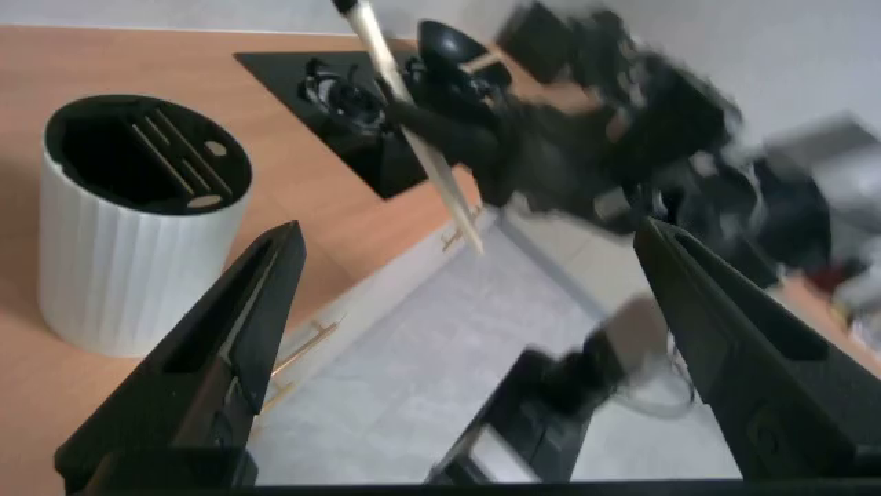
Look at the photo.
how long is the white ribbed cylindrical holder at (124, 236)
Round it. 9 inches.
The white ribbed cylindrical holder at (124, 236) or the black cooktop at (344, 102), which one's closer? The white ribbed cylindrical holder.
